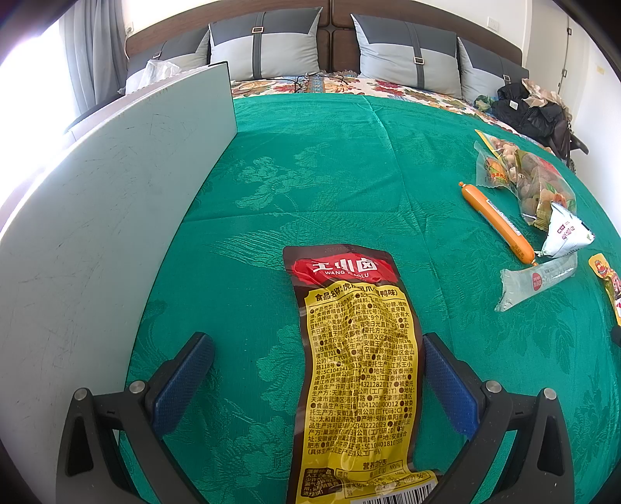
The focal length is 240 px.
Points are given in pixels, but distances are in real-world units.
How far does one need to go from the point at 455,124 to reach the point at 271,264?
426 millimetres

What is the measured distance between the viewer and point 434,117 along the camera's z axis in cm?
33.5

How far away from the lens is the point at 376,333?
0.104 m

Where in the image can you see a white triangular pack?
(566, 233)

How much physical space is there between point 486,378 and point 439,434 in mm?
42

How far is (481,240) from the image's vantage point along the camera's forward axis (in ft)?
0.508

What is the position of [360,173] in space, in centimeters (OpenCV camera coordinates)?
(4.2, -8.3, 20.0)

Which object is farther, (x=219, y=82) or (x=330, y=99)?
(x=330, y=99)

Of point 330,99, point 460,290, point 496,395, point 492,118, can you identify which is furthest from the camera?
point 492,118

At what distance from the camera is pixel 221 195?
0.600ft

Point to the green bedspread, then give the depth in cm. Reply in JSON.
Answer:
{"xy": [330, 186], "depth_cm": 18.7}

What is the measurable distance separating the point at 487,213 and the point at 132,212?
0.260 metres

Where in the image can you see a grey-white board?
(97,252)

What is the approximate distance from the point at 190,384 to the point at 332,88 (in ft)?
2.960

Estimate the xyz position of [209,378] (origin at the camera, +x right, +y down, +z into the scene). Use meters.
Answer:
(-0.052, 0.055, 0.101)

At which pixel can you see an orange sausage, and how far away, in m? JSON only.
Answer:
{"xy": [496, 223], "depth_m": 0.155}

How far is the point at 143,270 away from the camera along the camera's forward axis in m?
0.120

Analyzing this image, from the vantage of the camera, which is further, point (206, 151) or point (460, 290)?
point (206, 151)

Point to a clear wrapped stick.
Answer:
(535, 281)

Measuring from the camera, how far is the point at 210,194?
185 mm

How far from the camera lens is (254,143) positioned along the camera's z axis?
240 millimetres

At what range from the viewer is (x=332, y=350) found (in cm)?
10.5
